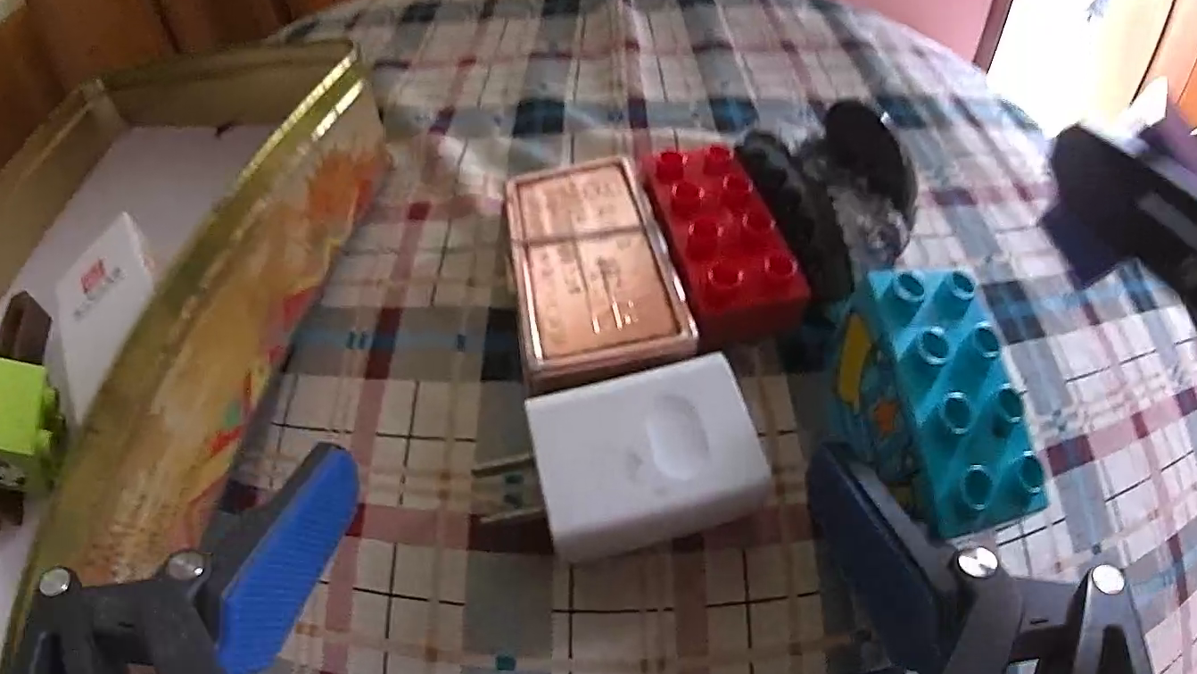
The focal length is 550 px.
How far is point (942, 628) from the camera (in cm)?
5.4
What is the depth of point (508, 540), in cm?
11.8
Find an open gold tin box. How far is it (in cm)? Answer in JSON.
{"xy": [284, 236], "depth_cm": 13.7}
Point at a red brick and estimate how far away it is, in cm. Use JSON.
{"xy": [726, 240], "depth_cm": 14.6}
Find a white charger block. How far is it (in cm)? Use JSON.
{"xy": [650, 454], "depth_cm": 10.8}
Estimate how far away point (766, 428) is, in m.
0.13
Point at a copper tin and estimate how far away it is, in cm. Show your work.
Pixel: (597, 271)
Edge pixels: (515, 287), (666, 253)
Span in pixels = sqrt((666 - 515)^2 + (287 - 253)^2) = 155 px
Actual span: about 4.1 cm
Depth = focal length * actual span / span in pixels = 550 * 4.1 / 155 = 14.5 cm
